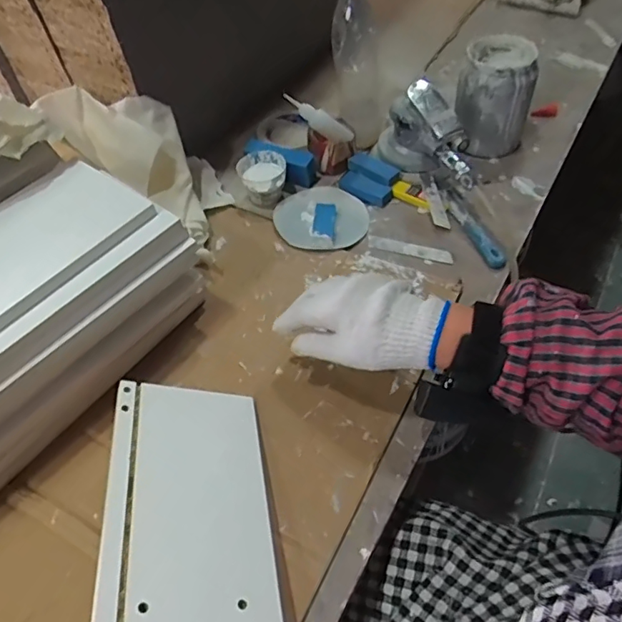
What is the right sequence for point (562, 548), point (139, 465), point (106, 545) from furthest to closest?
point (562, 548) → point (139, 465) → point (106, 545)

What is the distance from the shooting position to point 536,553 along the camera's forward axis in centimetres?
44.6

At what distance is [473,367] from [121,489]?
0.275 m

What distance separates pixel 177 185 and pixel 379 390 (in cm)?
37.1

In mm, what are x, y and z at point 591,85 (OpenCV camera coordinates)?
(452, -364, 836)

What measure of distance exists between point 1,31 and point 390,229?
1.851 ft

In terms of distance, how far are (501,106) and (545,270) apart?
4.388ft

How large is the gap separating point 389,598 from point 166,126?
56.9 cm

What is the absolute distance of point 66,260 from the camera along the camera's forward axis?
481mm

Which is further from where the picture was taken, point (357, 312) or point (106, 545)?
point (357, 312)

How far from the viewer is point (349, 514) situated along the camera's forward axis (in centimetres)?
42.9

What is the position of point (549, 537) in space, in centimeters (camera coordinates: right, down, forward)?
(21.2, 20.2, 46.1)

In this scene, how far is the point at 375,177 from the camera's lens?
2.225ft

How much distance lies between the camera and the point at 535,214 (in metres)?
0.637

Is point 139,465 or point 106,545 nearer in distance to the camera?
point 106,545

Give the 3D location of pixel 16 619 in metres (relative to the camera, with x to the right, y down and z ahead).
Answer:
(-0.226, 0.237, 0.398)

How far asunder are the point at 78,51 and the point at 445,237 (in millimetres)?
487

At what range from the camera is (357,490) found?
44.0cm

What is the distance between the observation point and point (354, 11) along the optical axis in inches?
23.61

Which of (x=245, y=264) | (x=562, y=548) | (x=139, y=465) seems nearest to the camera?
(x=139, y=465)

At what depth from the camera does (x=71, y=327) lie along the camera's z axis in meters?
0.493

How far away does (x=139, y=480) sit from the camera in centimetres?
38.3

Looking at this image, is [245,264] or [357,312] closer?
[357,312]
